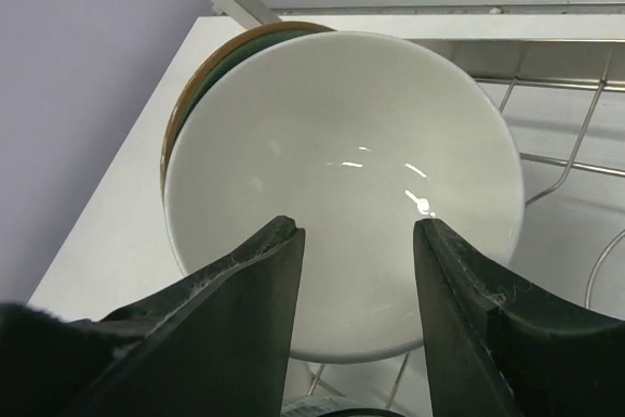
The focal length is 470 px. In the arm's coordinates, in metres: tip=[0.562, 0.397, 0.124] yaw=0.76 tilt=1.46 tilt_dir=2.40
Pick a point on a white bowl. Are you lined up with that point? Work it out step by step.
White bowl: at (345, 135)
Spot straight below the gripper: (400, 254)
Gap right in the image ~ -0.011 m
Gap up in the image ~ 0.044 m
Image right, in the arm's axes = (cos(yaw), sin(yaw)) = (cos(0.76), sin(0.76)) = (0.725, 0.689)
Image up, in the arm's axes = (-sin(yaw), cos(yaw)) = (-0.689, 0.725)
Move = gap right * image right + gap up * image up = -0.011 * (0.725, 0.689) + 0.044 * (-0.689, 0.725) = (-0.038, 0.024) m
Goal = tip + move = (0.562, 0.397) + (-0.038, 0.024) = (0.524, 0.421) m
Length of the move = sqrt((-0.038)**2 + 0.024**2) = 0.045 m
Lined up (within 0.02 m)? 0.045 >= 0.02, so no
